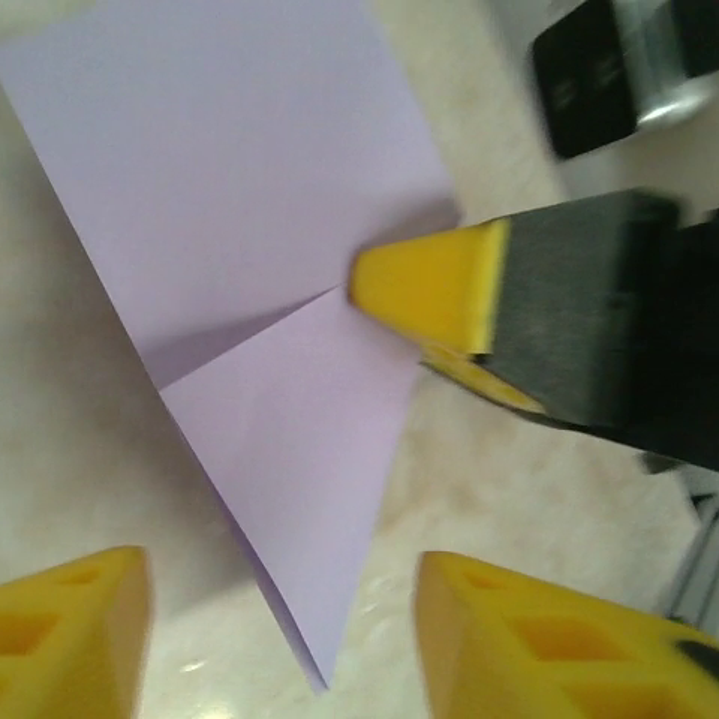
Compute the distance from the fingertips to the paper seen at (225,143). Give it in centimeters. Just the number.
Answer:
11.0
